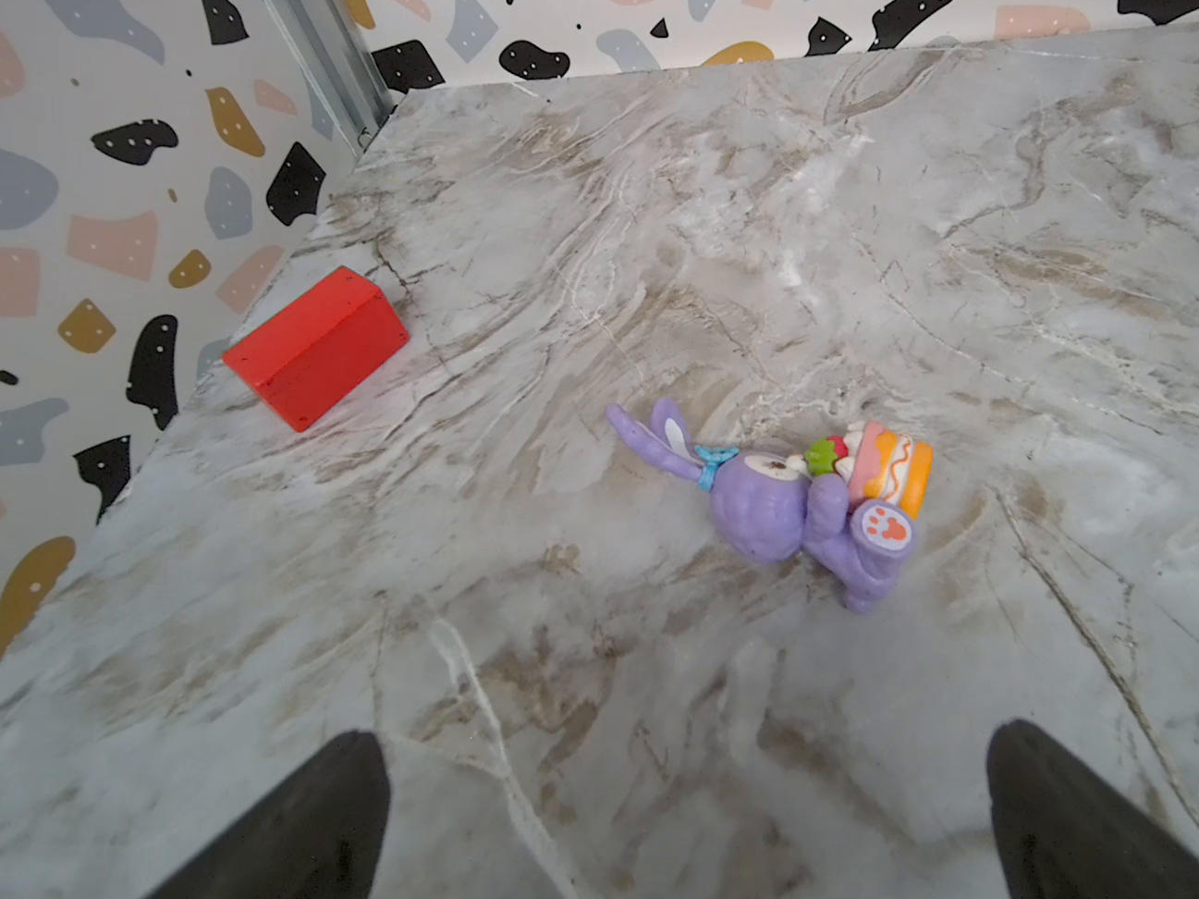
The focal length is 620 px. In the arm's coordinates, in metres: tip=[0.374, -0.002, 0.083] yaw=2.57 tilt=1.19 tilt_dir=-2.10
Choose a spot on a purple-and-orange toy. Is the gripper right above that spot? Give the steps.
Purple-and-orange toy: pixel (834, 499)
Where the gripper would land: (724, 838)
Gap right in the image: about 0.033 m
Gap up in the image: about 0.061 m
Image right, in the arm's axes = (cos(yaw), sin(yaw)) = (cos(2.57), sin(2.57)) = (-0.841, 0.541)
Image up, in the arm's axes = (-sin(yaw), cos(yaw)) = (-0.541, -0.841)
Move = gap right * image right + gap up * image up = 0.033 * (-0.841, 0.541) + 0.061 * (-0.541, -0.841) = (-0.061, -0.033) m
Target = tip + move = (0.374, -0.002) + (-0.061, -0.033) = (0.313, -0.035) m
Length of the move = sqrt((-0.061)^2 + (-0.033)^2) = 0.069 m
Lined up (within 0.02 m)? 0.069 >= 0.02, so no
